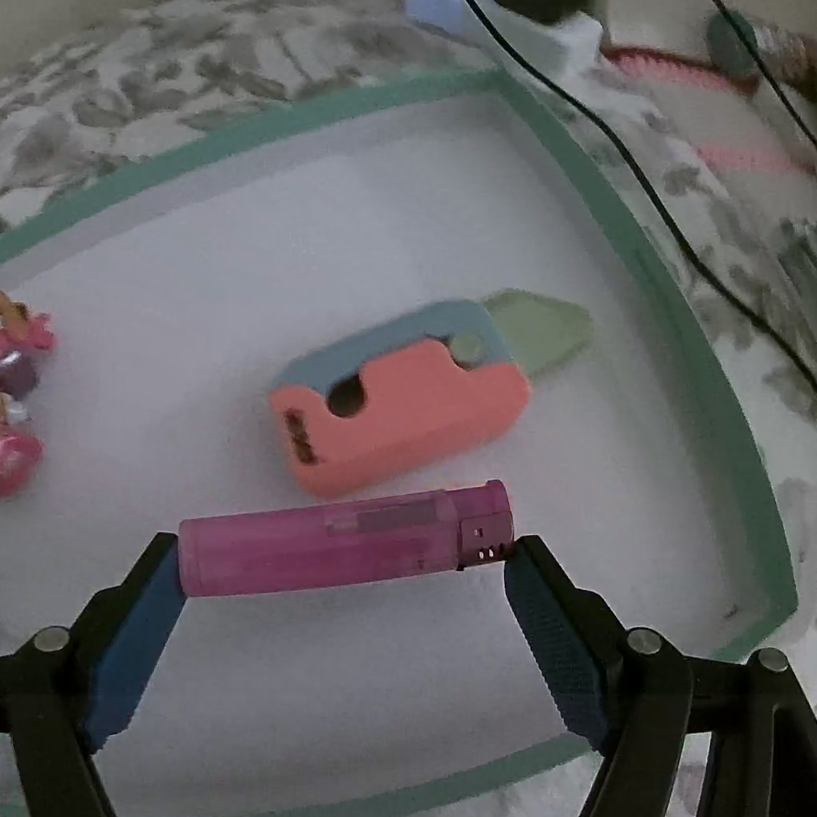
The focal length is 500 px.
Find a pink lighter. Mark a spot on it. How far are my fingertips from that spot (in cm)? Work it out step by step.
Where the fingertips would meet: at (346, 541), depth ≈ 12.9 cm
Pink lighter: at (335, 544), depth ≈ 11.0 cm
Forward = object depth - fingertip depth = 11.0 - 12.9 = -1.9 cm
Right of the fingertips ≈ -0.3 cm
Down from the fingertips ≈ -0.5 cm
Total distance = sqrt(forward^2 + right^2 + down^2) = sqrt((-1.9)^2 + (-0.3)^2 + (-0.5)^2) = 2.0 cm
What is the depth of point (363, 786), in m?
0.118
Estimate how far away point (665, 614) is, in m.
0.123
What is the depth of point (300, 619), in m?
0.139
